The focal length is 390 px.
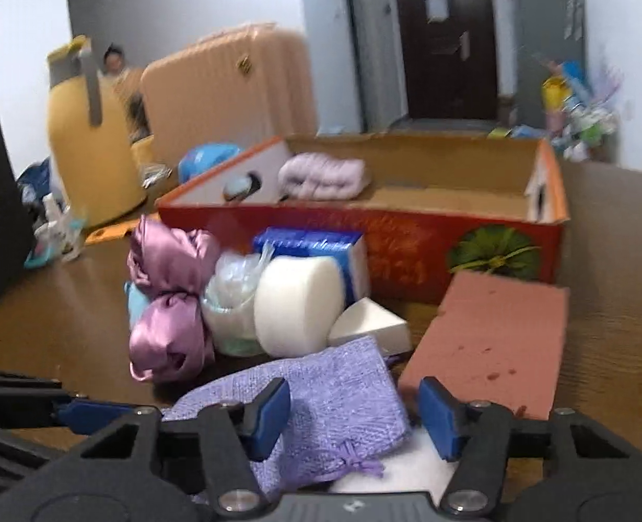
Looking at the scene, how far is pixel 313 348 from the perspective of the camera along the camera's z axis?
0.202m

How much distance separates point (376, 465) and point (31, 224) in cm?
63.2

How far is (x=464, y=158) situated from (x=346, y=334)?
297 mm

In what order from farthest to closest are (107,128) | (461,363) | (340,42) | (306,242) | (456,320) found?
(340,42), (107,128), (306,242), (456,320), (461,363)

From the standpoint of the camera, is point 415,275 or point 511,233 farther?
point 415,275

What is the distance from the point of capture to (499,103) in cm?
393.5

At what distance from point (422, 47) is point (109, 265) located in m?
4.614

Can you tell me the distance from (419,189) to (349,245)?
0.238m

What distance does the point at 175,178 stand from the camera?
731 millimetres

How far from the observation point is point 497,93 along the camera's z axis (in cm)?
388.8

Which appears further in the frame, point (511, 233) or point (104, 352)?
point (104, 352)

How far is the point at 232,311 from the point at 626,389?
0.231m

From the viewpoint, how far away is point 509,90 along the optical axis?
379.6 cm

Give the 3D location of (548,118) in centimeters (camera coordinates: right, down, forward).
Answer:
(148.4, -99.3, 217.1)

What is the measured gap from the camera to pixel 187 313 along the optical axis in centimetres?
21.4

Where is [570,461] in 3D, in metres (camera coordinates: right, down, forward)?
(0.046, 0.037, 0.055)

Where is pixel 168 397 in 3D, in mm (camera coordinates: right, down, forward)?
(-97, 83, 221)

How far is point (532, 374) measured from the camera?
0.496 ft

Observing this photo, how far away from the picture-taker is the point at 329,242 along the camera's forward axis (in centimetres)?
24.6

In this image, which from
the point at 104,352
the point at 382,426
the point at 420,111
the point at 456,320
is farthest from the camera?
the point at 420,111

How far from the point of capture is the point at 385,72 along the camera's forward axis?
3.912 m

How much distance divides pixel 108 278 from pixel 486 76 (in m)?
4.584

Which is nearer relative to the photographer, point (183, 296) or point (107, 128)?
point (183, 296)
